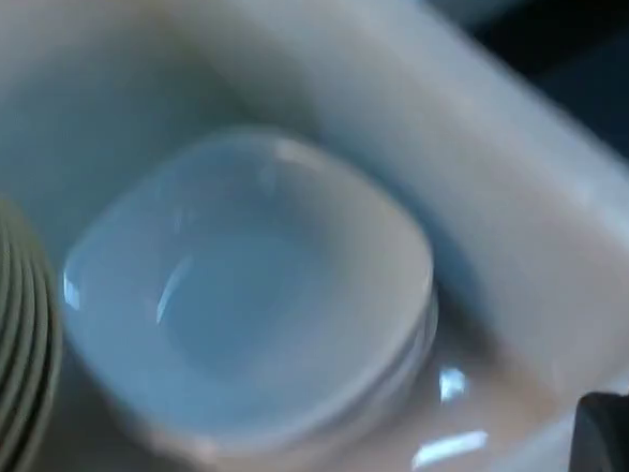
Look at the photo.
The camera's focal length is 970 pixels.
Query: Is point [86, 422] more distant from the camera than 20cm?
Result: yes
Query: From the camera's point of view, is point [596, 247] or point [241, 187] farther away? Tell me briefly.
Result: Point [241, 187] sits farther back.
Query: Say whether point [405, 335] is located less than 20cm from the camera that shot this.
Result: no
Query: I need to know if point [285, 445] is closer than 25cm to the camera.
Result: no
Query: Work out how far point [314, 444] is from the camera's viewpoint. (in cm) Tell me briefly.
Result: It's roughly 32.7cm from the lens.
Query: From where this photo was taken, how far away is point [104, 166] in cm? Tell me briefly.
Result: Depth: 48.0cm.
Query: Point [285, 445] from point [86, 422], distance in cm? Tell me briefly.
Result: Close to 12.8cm.
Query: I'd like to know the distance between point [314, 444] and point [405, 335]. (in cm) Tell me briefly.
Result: Approximately 4.9cm.
